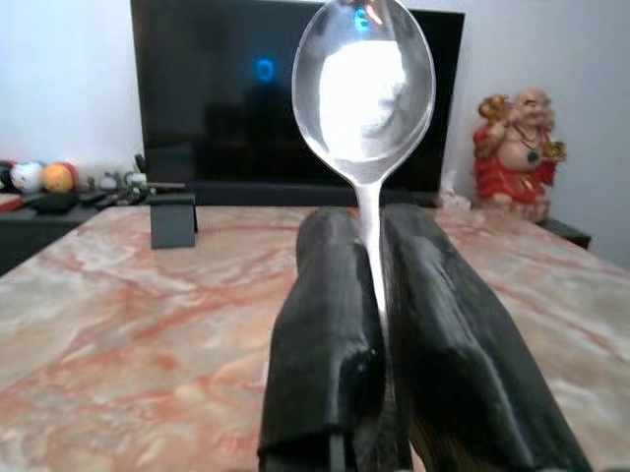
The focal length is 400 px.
red figurine pixel: (517, 147)
measured distance pixel (113, 180) to pixel (10, 169): 375 mm.
